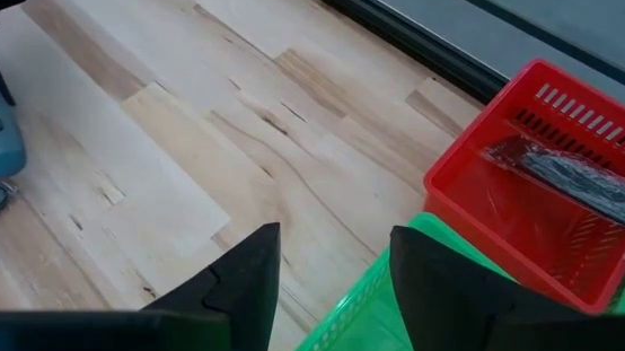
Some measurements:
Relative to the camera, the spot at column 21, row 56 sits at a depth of 32.9 centimeters.
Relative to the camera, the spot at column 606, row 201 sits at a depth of 23.0 centimeters.
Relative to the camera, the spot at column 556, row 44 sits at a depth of 161.6 centimeters.
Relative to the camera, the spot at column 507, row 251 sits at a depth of 20.8 centimeters.
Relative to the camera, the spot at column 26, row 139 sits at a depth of 28.8 centimeters.
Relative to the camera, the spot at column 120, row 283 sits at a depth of 24.1 centimeters.
